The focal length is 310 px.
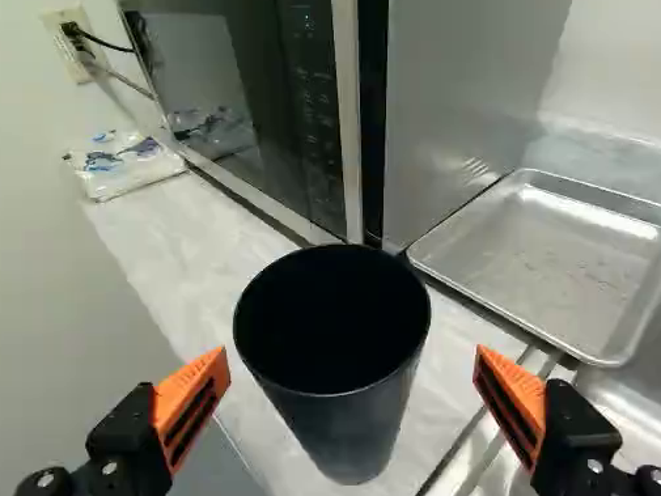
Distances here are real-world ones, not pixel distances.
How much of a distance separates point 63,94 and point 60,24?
4.36 inches

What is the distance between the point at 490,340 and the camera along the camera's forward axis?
0.984ft

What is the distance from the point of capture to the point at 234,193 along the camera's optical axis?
580mm

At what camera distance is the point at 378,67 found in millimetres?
231

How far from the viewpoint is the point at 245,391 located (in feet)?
0.943

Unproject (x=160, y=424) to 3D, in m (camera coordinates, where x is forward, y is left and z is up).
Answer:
(0.114, 0.065, -0.067)

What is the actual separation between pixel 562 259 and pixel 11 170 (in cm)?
90.6

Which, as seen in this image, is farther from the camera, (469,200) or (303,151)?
(469,200)

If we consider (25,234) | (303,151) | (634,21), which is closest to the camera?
(303,151)

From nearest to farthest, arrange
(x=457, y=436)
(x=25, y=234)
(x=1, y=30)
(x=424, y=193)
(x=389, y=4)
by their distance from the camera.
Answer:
(x=389, y=4) → (x=457, y=436) → (x=424, y=193) → (x=1, y=30) → (x=25, y=234)

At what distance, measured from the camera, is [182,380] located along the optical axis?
5.61 inches

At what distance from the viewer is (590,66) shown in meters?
0.445

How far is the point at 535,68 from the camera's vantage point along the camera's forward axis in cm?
40.7

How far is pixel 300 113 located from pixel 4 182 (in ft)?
2.094

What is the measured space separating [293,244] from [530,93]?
0.385 metres

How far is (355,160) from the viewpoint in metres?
0.265

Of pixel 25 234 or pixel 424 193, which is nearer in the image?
pixel 424 193

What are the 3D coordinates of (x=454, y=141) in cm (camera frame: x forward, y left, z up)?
(34.7, -13.6, 11.4)

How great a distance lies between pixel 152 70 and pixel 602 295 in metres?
0.701

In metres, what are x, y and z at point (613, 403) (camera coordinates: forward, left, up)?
(0.398, -0.406, -0.222)

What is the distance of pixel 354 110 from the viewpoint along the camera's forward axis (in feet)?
0.791

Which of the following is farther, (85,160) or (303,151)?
(85,160)

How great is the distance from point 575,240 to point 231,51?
469mm
